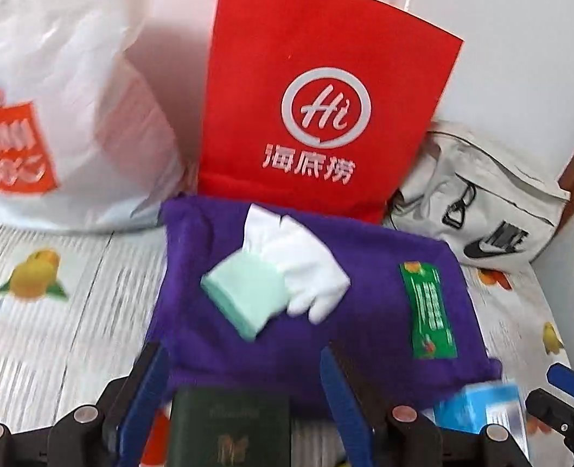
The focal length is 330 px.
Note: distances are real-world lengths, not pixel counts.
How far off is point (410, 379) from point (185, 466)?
0.770ft

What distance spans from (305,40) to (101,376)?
328mm

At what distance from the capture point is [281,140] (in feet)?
1.056

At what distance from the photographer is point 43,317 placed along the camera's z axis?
0.772 ft

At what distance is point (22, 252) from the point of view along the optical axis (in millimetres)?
270

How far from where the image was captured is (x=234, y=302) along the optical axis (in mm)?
278

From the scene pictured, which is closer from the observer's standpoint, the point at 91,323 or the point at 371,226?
the point at 91,323

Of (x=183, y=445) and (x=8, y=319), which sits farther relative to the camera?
(x=8, y=319)

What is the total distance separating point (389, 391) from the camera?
0.281m

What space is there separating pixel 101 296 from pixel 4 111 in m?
0.188

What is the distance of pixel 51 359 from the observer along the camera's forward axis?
0.702ft

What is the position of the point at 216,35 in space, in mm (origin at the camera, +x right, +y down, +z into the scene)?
(-54, -171, 244)

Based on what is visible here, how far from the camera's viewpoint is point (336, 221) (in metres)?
0.377

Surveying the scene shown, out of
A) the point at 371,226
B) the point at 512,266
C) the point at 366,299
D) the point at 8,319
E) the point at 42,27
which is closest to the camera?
the point at 42,27

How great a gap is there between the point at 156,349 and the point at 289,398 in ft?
0.444

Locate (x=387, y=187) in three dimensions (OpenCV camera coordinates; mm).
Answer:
(116, -54, 370)

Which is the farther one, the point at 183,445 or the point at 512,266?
the point at 512,266

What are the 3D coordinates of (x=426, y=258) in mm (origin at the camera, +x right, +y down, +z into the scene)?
(182, 28, 405)

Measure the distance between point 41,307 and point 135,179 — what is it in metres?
0.151

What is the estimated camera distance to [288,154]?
334mm

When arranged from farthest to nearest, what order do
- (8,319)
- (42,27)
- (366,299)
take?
(366,299) > (8,319) > (42,27)

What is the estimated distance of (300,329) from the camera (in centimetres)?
30.2

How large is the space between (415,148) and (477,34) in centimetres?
23.2
